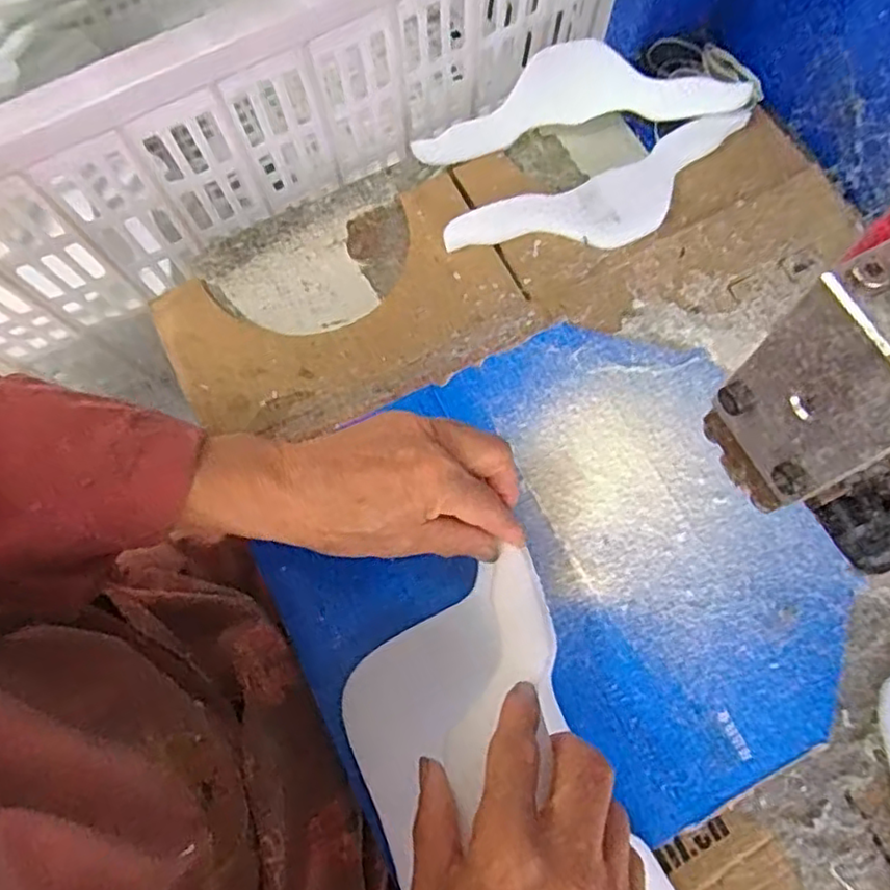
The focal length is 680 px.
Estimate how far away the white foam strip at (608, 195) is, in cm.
49.9
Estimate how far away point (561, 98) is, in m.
0.510
